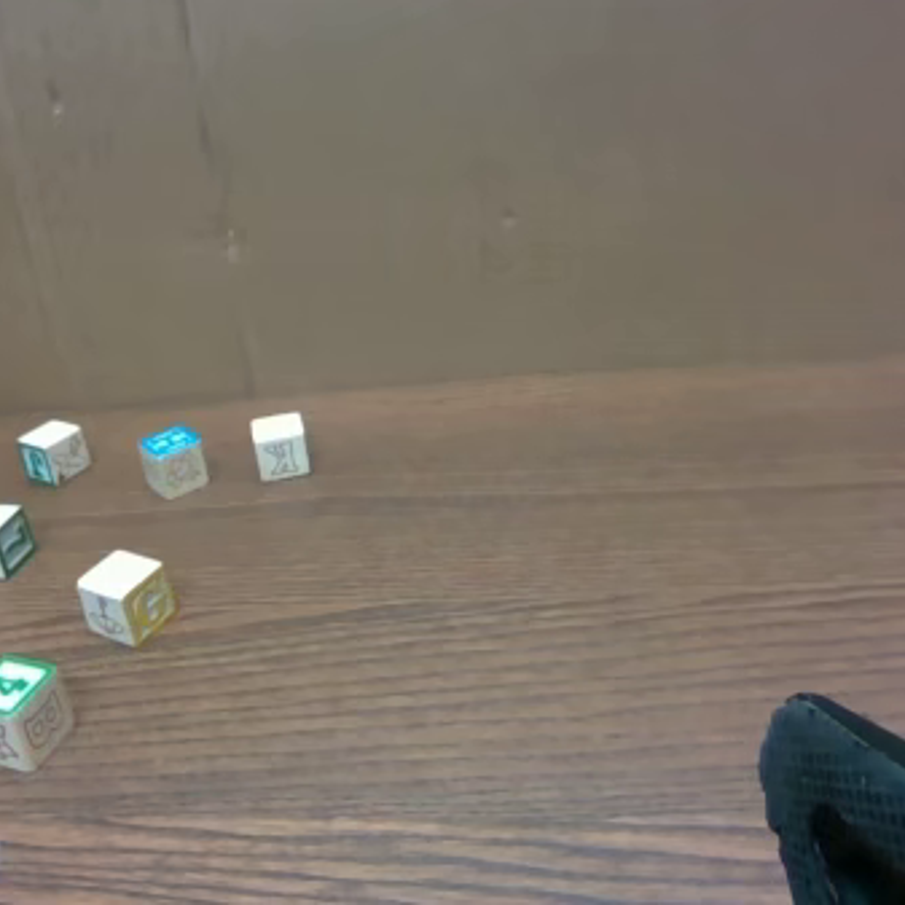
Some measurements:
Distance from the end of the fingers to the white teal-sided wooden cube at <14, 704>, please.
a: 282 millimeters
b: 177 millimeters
a
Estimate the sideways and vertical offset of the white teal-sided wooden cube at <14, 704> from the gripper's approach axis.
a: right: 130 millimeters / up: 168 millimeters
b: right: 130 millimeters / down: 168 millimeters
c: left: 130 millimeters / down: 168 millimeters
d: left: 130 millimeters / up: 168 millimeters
c
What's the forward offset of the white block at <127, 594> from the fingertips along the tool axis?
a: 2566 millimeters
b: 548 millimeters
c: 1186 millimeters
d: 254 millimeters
d
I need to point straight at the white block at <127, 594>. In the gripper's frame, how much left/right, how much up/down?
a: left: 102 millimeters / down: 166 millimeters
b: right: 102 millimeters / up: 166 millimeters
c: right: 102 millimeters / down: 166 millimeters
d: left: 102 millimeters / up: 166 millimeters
a
